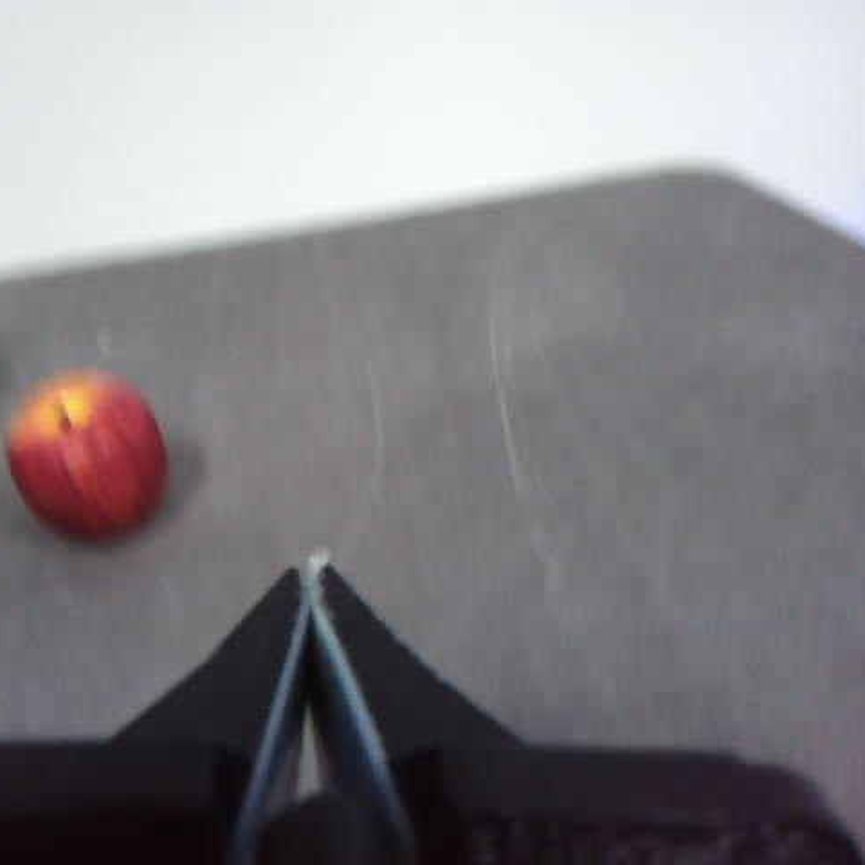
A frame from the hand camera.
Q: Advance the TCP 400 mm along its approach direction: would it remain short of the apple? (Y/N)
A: N
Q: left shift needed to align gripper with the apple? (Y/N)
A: Y
